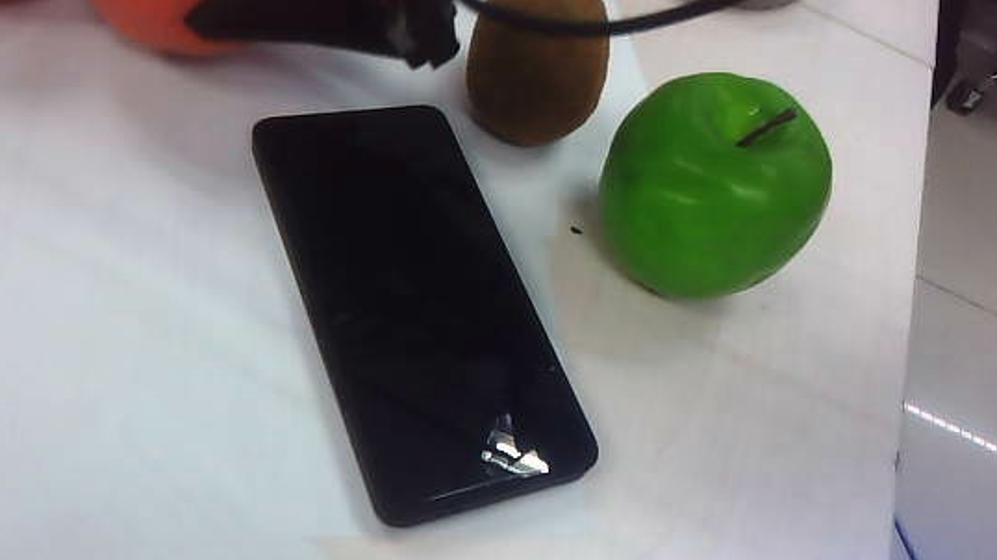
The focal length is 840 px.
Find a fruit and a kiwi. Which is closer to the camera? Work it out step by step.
Fruit: pixel (714, 197), depth: about 28.7 cm
Kiwi: pixel (536, 86), depth: about 32.7 cm
Depths: 28.7 < 32.7
Answer: fruit
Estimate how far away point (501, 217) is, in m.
0.341
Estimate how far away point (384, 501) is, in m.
0.261
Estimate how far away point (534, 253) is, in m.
0.336
